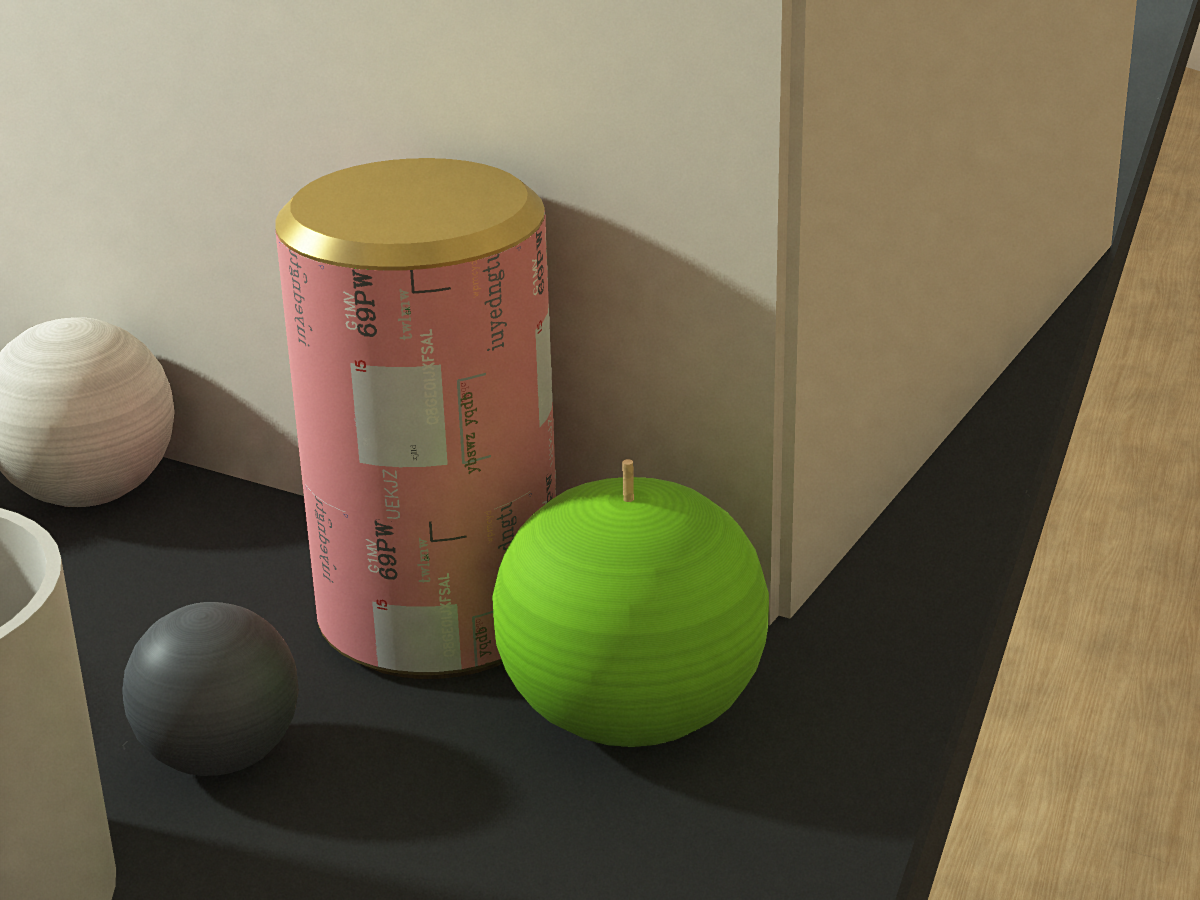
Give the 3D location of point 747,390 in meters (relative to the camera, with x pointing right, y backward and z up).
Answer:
(0.038, -0.508, 0.015)

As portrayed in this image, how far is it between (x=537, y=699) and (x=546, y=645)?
18 mm

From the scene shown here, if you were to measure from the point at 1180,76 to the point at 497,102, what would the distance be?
23.84 inches

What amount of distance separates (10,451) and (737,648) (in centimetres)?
23.4

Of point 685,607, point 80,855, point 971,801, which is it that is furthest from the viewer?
point 971,801

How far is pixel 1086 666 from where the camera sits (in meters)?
1.822

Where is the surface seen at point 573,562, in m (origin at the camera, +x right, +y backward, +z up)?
(-0.006, -0.462, -0.026)

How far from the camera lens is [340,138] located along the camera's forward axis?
21.24 inches

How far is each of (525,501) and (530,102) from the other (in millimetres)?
101

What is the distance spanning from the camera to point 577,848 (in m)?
0.458

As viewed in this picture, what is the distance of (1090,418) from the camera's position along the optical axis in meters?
2.252

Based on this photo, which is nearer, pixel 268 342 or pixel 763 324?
pixel 763 324

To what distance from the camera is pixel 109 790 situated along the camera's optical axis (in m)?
0.482

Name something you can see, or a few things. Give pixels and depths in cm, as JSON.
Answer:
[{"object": "ball", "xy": [81, 412], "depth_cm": 57.1}]

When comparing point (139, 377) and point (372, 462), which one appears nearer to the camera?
point (372, 462)

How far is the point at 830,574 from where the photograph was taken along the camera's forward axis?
56.1 centimetres

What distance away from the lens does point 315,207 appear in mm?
484

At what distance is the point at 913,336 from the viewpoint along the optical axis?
1.904ft
